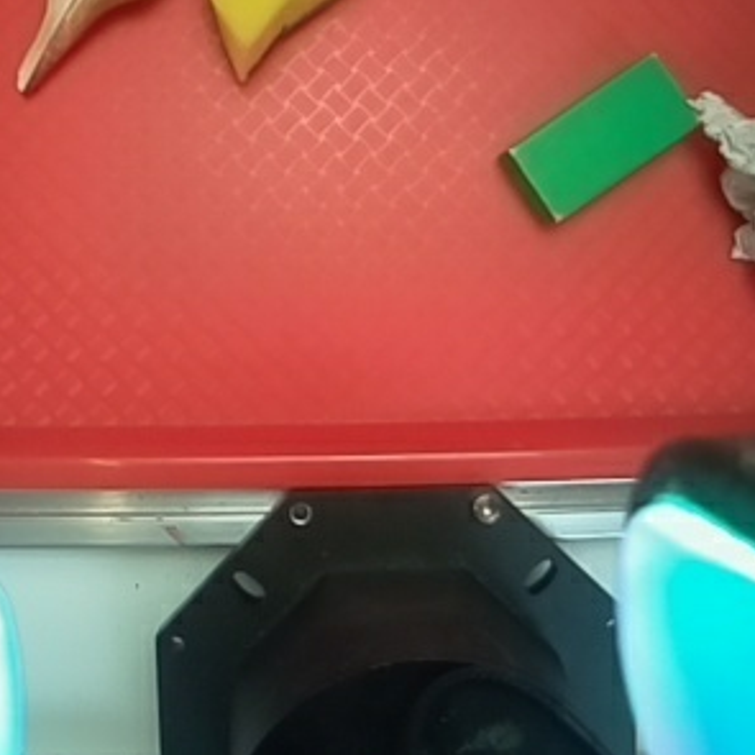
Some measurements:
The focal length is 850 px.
Give the pixel coordinates of the tray.
Answer:
[188, 336]
The green block width? [m]
Answer:
roughly 0.031 m
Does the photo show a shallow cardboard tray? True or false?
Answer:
false
